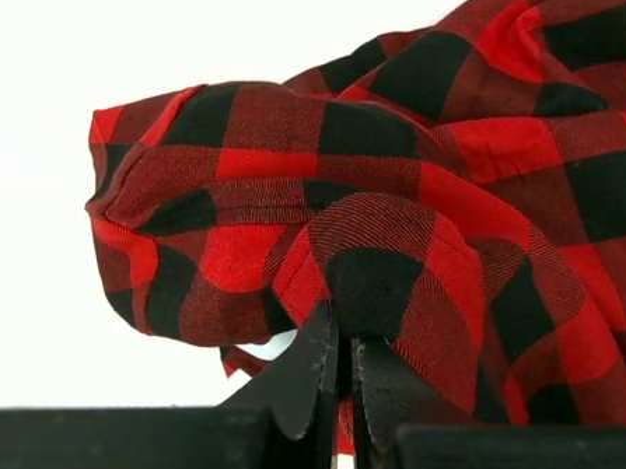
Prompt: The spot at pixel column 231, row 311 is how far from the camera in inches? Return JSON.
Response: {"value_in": 6.9}

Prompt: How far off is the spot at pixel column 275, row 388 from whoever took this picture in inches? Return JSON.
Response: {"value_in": 3.5}

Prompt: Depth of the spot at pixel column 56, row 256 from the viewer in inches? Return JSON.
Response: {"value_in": 12.8}

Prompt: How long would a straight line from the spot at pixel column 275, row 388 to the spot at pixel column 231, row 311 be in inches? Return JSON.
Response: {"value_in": 3.6}

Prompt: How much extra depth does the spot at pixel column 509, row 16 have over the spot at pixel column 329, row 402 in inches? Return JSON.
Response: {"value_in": 6.8}

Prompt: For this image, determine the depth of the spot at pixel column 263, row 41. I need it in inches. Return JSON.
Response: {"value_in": 12.7}

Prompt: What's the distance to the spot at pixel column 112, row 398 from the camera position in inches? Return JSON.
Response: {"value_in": 12.6}

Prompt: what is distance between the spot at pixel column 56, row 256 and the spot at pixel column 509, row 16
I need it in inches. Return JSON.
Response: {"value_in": 11.0}

